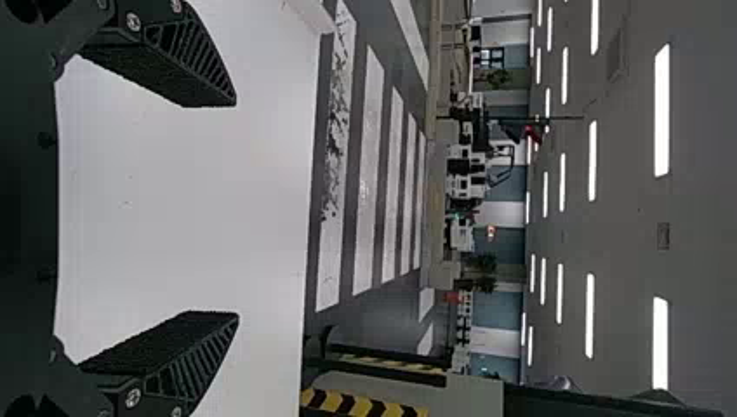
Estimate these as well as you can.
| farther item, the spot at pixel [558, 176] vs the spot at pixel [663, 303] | the spot at pixel [558, 176] |
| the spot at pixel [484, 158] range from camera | 9.79 m |
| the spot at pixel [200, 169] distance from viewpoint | 0.45 m |
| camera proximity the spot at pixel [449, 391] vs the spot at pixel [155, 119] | the spot at pixel [155, 119] |
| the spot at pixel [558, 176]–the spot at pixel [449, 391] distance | 7.47 m |
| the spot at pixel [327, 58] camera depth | 2.58 m |
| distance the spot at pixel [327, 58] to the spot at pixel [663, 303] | 3.62 m |
